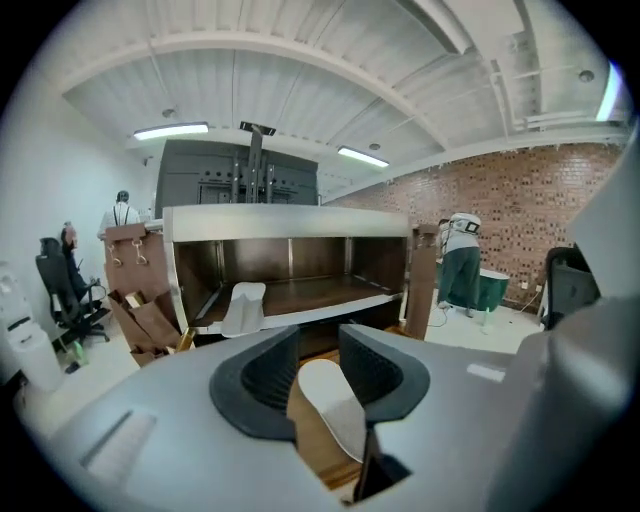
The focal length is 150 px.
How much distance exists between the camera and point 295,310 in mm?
457

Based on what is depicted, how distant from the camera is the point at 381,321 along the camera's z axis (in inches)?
25.72

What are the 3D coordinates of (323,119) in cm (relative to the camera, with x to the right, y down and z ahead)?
(2.9, -229.5, 202.5)

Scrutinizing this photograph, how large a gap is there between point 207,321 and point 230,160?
96.4 cm

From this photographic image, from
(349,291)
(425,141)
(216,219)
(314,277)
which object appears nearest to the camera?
(216,219)

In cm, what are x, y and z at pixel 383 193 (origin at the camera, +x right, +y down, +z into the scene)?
(176.5, -178.8, 396.3)

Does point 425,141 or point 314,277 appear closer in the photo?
point 314,277

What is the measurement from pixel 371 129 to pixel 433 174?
66.33 inches

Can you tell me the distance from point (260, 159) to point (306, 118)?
198.3 centimetres

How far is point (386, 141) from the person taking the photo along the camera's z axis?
2.594 meters

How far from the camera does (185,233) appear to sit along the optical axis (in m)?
0.262

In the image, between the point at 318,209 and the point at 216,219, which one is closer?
the point at 216,219

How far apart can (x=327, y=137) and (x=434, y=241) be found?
306.2 centimetres

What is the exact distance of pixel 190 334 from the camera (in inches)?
11.18

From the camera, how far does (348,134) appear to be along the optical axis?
247.6 centimetres

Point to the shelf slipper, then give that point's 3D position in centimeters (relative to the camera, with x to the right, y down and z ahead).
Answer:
(242, 305), at (-23.0, 14.4, 39.7)

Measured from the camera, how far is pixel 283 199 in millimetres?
1062

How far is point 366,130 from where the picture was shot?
2.311 meters

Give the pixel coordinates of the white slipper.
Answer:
[336,405]
